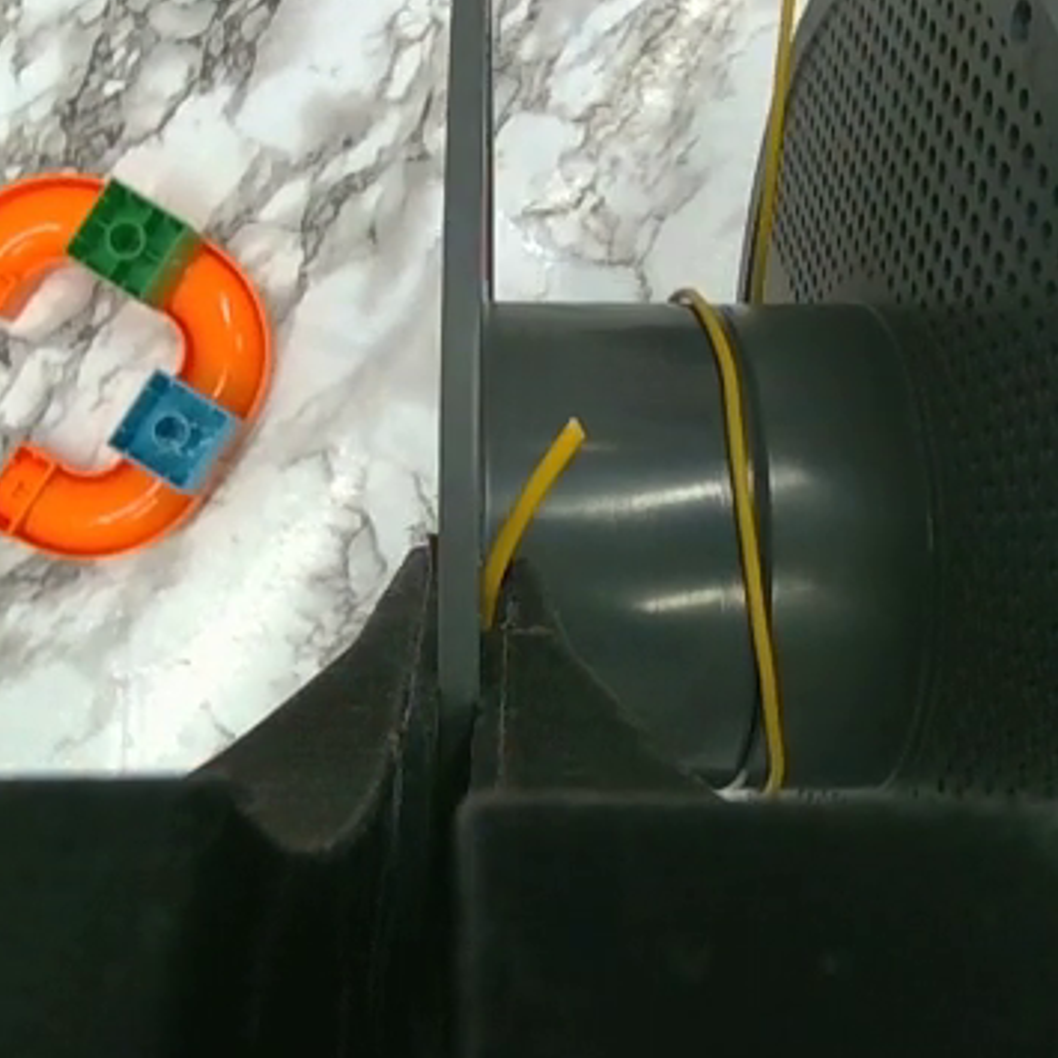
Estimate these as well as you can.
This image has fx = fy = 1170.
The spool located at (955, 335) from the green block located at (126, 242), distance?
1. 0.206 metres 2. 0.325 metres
2
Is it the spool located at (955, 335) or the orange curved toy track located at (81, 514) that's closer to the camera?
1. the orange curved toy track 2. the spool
2
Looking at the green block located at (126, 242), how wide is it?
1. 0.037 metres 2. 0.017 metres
1
